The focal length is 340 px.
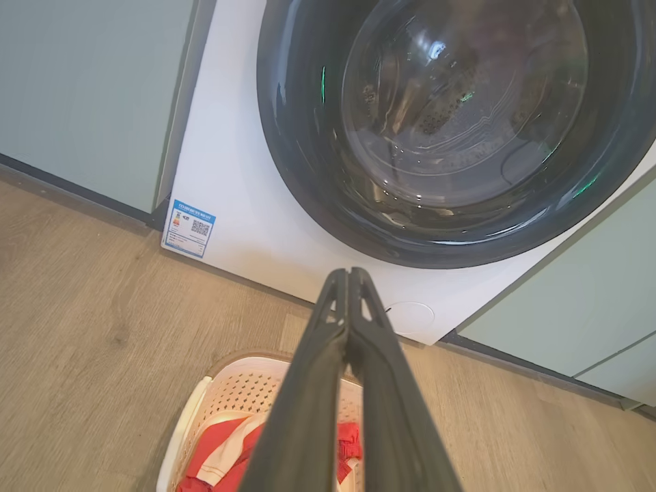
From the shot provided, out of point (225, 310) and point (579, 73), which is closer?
point (579, 73)

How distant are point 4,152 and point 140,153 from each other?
223 millimetres

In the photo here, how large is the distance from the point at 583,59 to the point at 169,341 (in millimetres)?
672

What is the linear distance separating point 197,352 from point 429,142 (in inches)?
18.50

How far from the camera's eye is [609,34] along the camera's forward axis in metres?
0.317

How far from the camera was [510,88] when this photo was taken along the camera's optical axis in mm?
392

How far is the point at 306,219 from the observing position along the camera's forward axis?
52.6 cm

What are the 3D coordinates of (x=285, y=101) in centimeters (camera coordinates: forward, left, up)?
(38.7, 4.9, 16.7)

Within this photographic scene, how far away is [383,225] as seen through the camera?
0.488 meters

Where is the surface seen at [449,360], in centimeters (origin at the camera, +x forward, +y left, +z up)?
(77.8, -28.9, -27.3)

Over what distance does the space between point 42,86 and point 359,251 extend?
47.4cm

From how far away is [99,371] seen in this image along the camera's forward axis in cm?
46.9

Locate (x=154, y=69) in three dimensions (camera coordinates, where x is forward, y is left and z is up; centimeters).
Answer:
(41.1, 20.9, 21.3)

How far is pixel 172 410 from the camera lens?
1.559ft

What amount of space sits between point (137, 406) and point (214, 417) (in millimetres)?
101

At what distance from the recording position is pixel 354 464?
47.5cm

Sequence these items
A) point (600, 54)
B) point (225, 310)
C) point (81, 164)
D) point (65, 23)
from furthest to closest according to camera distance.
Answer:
point (225, 310) → point (81, 164) → point (65, 23) → point (600, 54)

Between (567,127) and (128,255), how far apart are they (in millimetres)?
701

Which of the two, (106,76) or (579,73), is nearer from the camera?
(579,73)

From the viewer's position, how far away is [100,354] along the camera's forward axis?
483mm

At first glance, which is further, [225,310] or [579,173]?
[225,310]

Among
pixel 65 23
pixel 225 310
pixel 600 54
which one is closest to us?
pixel 600 54

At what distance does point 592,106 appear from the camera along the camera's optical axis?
365 millimetres
